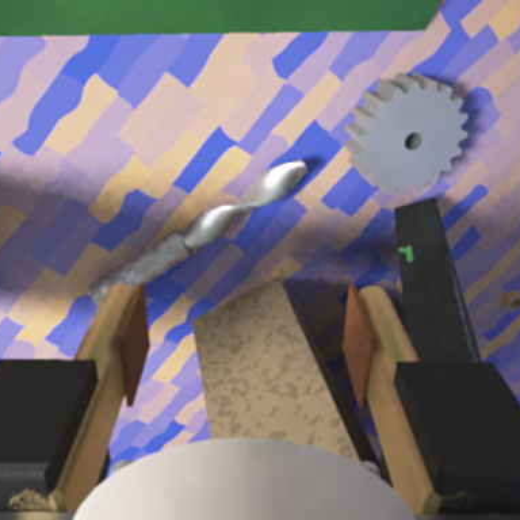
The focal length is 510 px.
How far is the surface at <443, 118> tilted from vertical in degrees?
90 deg
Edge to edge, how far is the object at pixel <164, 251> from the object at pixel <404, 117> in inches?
0.7 inches
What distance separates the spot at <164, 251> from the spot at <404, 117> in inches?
4.0 inches
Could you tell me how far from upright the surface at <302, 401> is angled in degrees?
0 deg
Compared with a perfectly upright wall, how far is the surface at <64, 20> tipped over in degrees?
61 deg
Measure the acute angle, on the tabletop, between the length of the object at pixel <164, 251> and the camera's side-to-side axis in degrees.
30 deg
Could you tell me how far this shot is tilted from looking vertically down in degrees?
34 deg
